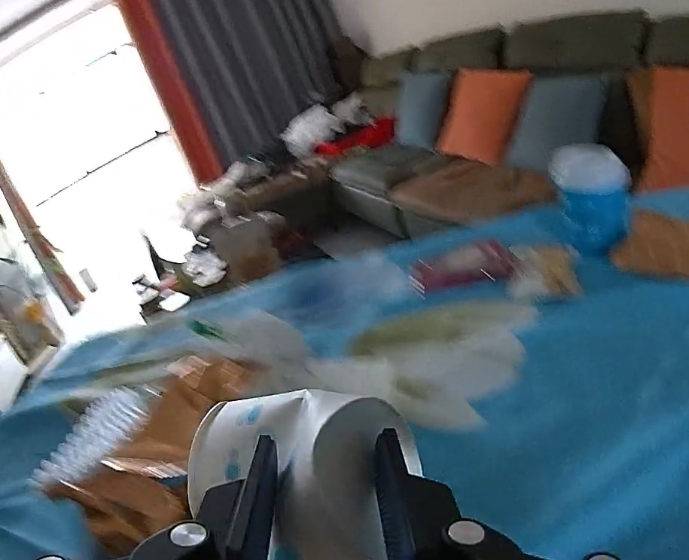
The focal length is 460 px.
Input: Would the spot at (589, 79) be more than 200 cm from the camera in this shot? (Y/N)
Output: N
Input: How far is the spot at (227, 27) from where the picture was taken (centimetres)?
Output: about 294.2 cm
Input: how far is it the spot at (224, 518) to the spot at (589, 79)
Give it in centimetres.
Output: about 141.5 cm
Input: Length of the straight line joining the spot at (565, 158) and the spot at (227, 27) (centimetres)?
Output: about 333.1 cm
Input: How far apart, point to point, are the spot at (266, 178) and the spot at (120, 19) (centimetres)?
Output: about 199.7 cm
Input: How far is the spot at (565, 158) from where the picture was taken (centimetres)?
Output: about 29.8 cm
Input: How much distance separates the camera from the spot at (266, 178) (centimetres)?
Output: about 241.7 cm
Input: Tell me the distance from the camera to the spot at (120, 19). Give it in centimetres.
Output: about 284.2 cm
